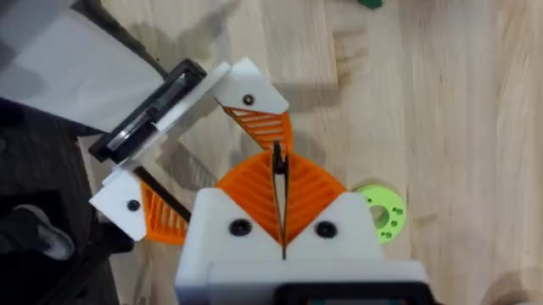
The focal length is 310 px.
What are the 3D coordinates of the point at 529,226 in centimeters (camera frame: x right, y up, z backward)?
(40.3, -12.5, -49.1)

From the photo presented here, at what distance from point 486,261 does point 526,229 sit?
8.0 centimetres

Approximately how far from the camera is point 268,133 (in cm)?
26.1

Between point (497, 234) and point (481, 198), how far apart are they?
0.07 meters

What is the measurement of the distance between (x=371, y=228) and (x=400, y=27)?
0.37 meters

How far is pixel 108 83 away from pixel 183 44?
0.773 ft

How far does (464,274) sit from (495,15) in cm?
39.3

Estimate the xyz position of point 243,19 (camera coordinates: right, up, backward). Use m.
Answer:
(-0.041, 0.167, -0.403)

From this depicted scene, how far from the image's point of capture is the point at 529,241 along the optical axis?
19.55 inches

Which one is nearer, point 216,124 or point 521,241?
point 216,124

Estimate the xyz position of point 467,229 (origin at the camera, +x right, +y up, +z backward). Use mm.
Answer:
(300, -127, -484)

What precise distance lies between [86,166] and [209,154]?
0.17 m

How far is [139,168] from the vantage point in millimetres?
268

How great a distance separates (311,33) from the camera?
1.356ft

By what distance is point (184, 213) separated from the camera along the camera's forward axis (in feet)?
0.89

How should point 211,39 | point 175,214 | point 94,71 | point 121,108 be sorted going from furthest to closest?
point 211,39
point 175,214
point 121,108
point 94,71

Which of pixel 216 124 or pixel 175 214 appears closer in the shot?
pixel 175 214

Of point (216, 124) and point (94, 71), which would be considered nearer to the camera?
point (94, 71)

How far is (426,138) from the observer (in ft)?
1.48

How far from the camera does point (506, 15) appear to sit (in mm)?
429

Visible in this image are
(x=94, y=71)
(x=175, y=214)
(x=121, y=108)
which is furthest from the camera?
(x=175, y=214)

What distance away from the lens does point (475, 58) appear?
0.44 metres

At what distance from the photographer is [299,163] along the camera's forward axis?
0.598 ft
